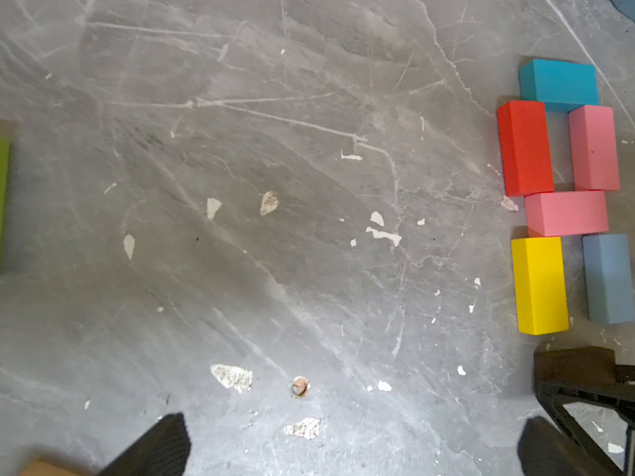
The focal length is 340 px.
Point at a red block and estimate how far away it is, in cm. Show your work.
Location: (523, 134)
Edges: (519, 100), (530, 193)
Span in the image = sqrt((530 - 519)^2 + (193 - 100)^2) = 94 px
Real span ≈ 6.1 cm
Depth = focal length * real span / span in the image = 340 * 6.1 / 94 = 22.1 cm
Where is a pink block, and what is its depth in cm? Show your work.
Location: (591, 119)
Edges: (590, 105), (597, 189)
Span in the image = sqrt((597 - 590)^2 + (189 - 105)^2) = 84 px
Real span ≈ 6.0 cm
Depth = focal length * real span / span in the image = 340 * 6.0 / 84 = 24.3 cm
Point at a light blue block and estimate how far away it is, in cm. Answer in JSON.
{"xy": [557, 83], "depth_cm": 24.9}
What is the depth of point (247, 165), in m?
0.193
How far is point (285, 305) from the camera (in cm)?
19.3
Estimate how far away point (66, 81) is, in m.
0.170
